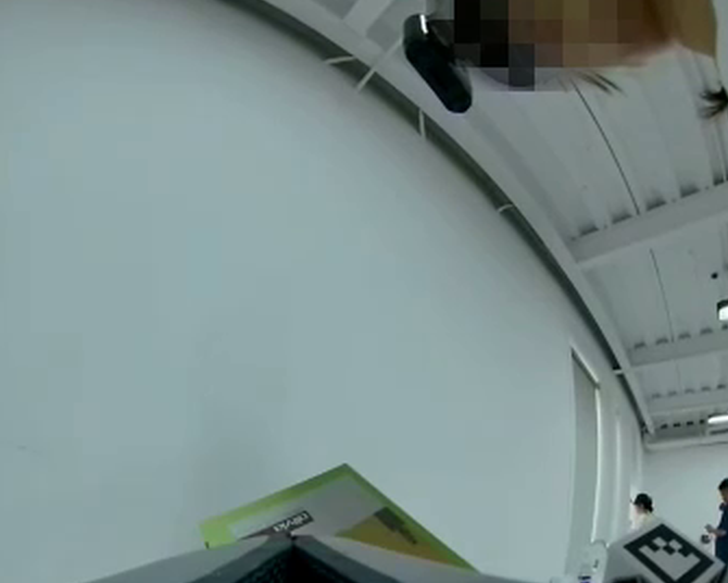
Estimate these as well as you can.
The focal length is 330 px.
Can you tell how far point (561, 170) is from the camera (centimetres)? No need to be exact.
188 cm, roughly.
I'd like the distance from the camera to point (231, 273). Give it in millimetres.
That's 709 mm.
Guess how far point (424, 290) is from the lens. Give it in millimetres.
About 1177 mm.
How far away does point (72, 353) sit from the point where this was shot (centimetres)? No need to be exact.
Close to 43 cm.
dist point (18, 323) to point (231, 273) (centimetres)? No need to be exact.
Close to 45 cm.
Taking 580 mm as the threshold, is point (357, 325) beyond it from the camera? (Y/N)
Y
